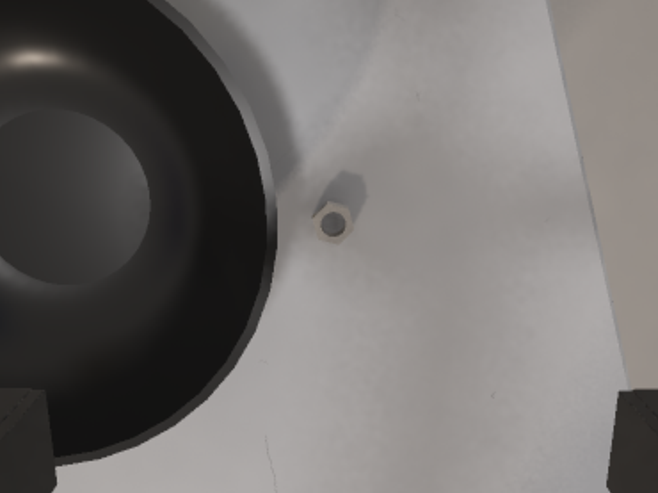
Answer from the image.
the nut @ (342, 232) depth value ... 238mm
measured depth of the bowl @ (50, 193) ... 233mm
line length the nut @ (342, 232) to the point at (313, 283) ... 23mm
